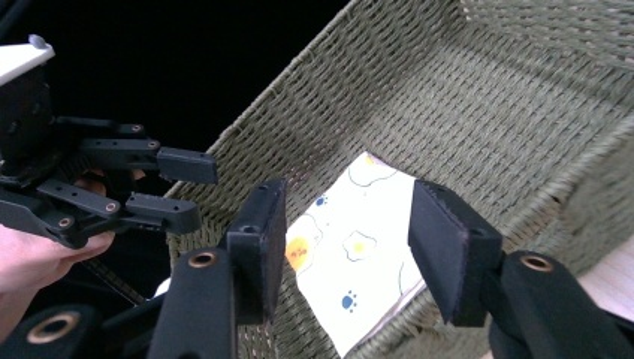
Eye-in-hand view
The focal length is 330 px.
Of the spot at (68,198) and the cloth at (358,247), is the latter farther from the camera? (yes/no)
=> yes
